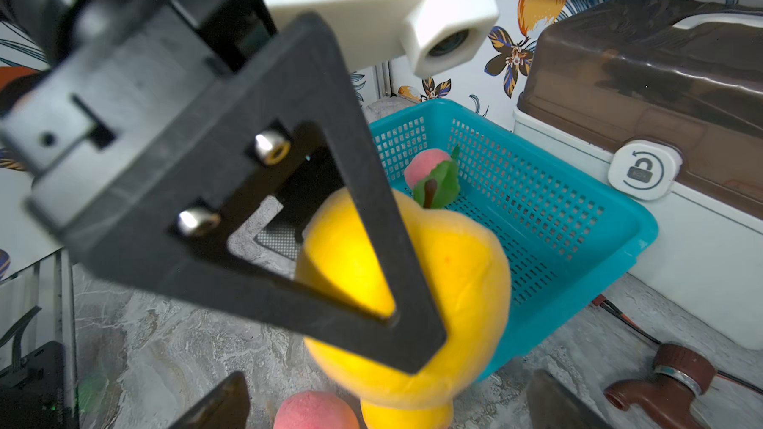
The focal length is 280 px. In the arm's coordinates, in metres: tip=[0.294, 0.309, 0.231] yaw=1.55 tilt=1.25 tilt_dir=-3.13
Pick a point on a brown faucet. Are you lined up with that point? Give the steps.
Brown faucet: at (684, 371)
Going straight down, the gripper lands at: (392, 387)
Offset right in the image ≈ 0.240 m
Offset up in the image ≈ 0.062 m
Image right, in the arm's axes = (cos(yaw), sin(yaw)) = (cos(1.55), sin(1.55)) = (0.021, 1.000)
Image up, in the arm's axes = (-sin(yaw), cos(yaw)) = (-1.000, 0.021)
Move = offset right · image right + offset up · image up = 0.240 · (0.021, 1.000) + 0.062 · (-1.000, 0.021) = (-0.057, 0.241) m
Target = tip + move = (0.294, 0.309) + (-0.057, 0.241) = (0.237, 0.550) m
Length of the move = √((-0.057)² + 0.241²) = 0.248 m
Lined up (within 0.02 m)? 0.248 ≥ 0.02, so no
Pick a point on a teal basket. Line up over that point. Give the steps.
Teal basket: at (574, 232)
Going straight down, the gripper lands at: (392, 387)
Offset right in the image ≈ 0.204 m
Offset up in the image ≈ 0.207 m
Image right, in the arm's axes = (cos(yaw), sin(yaw)) = (cos(1.55), sin(1.55)) = (0.021, 1.000)
Image up, in the arm's axes = (-sin(yaw), cos(yaw)) = (-1.000, 0.021)
Move = offset right · image right + offset up · image up = 0.204 · (0.021, 1.000) + 0.207 · (-1.000, 0.021) = (-0.203, 0.208) m
Target = tip + move = (0.294, 0.309) + (-0.203, 0.208) = (0.091, 0.517) m
Length of the move = √((-0.203)² + 0.208²) = 0.291 m
Lined up before the move (within 0.02 m)? 0.291 ≥ 0.02, so no
